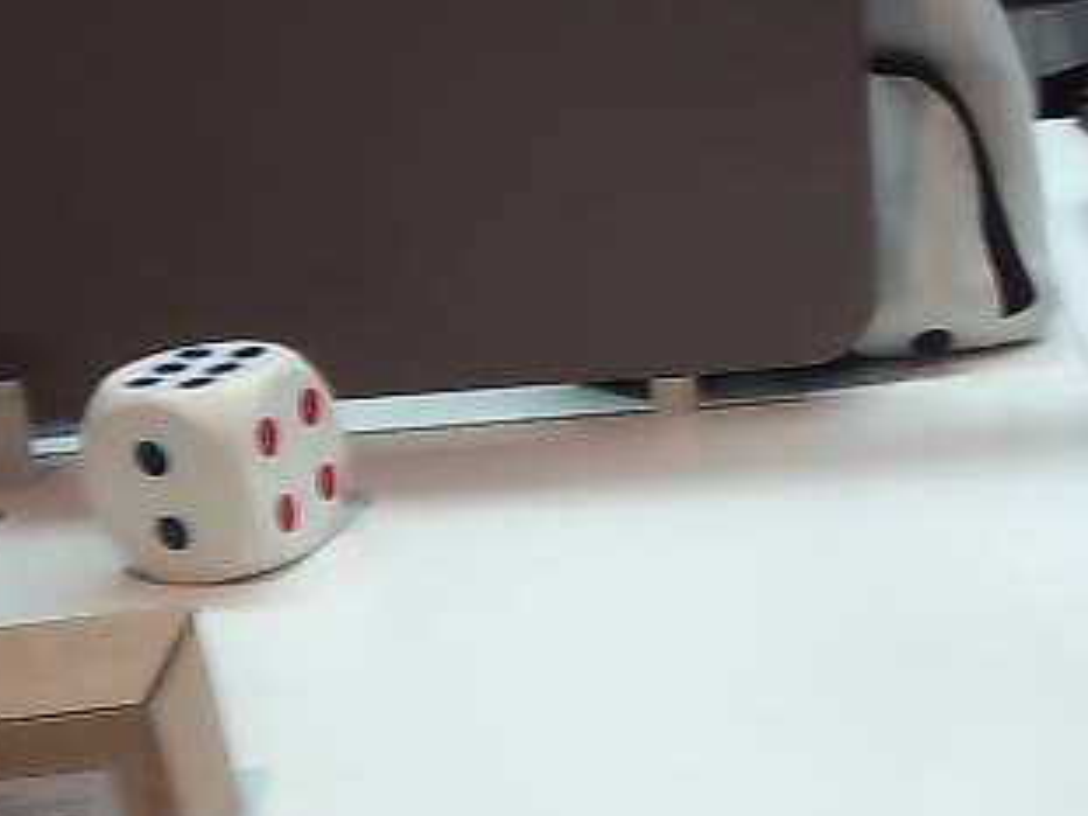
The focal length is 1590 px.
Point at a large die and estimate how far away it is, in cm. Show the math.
Position in the image: (215, 453)
Opposite edges: (89, 489), (342, 432)
Size in the image = sqrt((342 - 89)^2 + (489 - 432)^2) = 259 px
True size ≈ 10.6 cm
Distance = focal length * true size / size in the image = 1590 * 10.6 / 259 = 65.1 cm
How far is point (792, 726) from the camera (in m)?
0.494
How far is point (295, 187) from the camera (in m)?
0.762
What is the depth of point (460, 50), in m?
0.723
